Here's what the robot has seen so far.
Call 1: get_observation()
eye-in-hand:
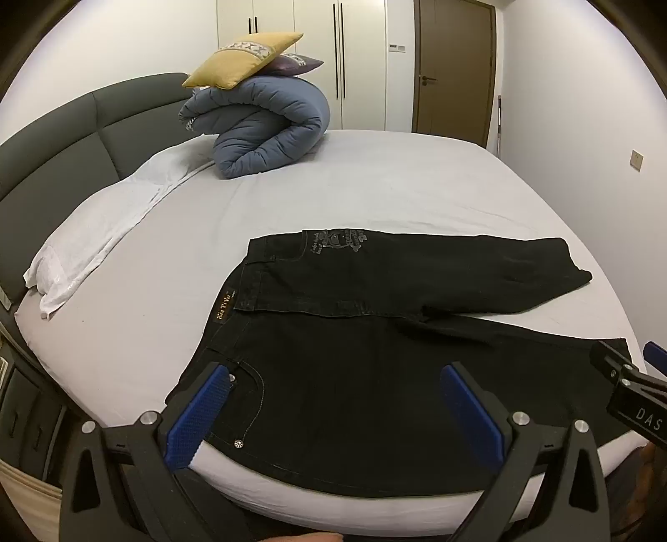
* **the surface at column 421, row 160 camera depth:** 92 centimeters.
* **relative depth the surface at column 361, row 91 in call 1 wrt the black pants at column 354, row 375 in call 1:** 202 centimeters.
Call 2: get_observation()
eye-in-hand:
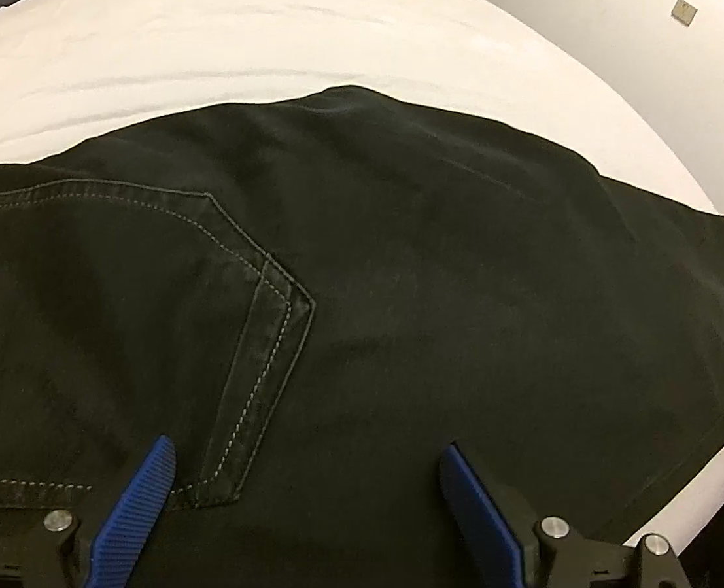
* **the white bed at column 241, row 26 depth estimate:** 32 centimeters.
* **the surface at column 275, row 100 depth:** 25 centimeters.
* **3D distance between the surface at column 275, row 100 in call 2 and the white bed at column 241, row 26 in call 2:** 16 centimeters.
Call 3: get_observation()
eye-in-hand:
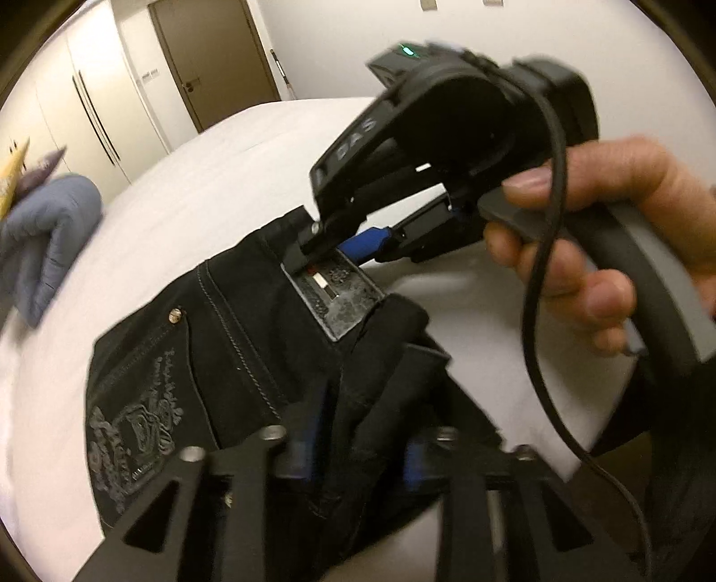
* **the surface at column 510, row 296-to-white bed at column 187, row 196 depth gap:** 26 centimeters.
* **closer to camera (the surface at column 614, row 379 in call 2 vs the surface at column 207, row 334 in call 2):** The surface at column 207, row 334 in call 2.
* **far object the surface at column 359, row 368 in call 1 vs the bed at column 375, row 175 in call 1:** The bed at column 375, row 175 in call 1.
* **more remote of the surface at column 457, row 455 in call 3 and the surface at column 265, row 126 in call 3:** The surface at column 265, row 126 in call 3.
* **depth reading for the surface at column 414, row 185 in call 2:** 20 centimeters.
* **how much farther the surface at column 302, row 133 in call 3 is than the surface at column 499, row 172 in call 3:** 36 centimeters.
